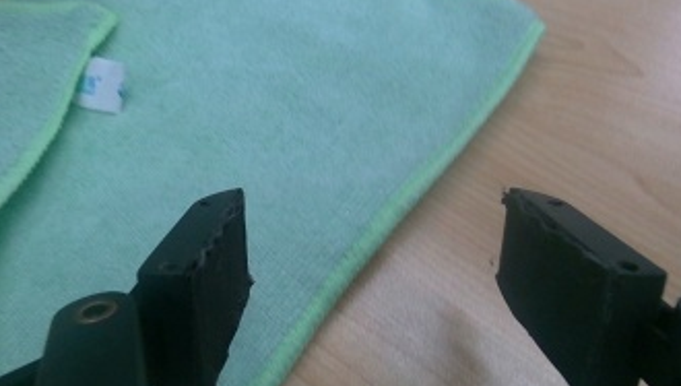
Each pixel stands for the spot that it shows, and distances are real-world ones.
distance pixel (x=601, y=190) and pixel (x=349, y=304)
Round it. My estimate is 10 cm.
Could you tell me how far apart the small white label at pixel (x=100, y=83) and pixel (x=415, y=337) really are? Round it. Best guess: 17 cm.
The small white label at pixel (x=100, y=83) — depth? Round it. Estimated at 20 cm.
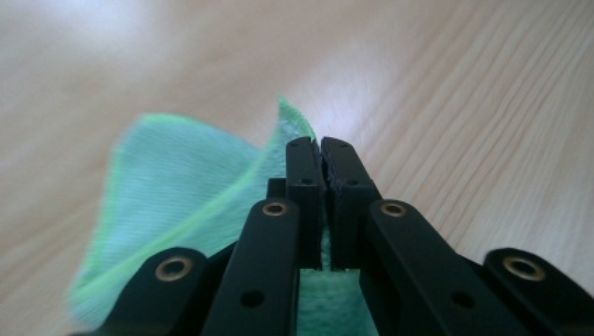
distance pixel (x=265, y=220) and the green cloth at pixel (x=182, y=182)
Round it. My estimate is 11 cm.
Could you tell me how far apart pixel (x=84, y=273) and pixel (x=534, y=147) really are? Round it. Best guess: 25 cm.
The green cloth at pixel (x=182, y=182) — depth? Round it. Estimated at 17 cm.
